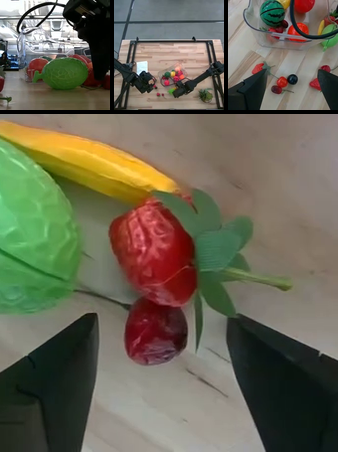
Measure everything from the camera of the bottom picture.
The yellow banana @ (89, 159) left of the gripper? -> Yep.
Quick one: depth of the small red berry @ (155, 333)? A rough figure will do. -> The small red berry @ (155, 333) sits about 4 inches away.
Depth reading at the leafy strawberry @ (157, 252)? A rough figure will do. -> 3 inches, roughly.
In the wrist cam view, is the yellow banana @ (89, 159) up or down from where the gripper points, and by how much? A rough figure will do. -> The yellow banana @ (89, 159) is 2 inches up.
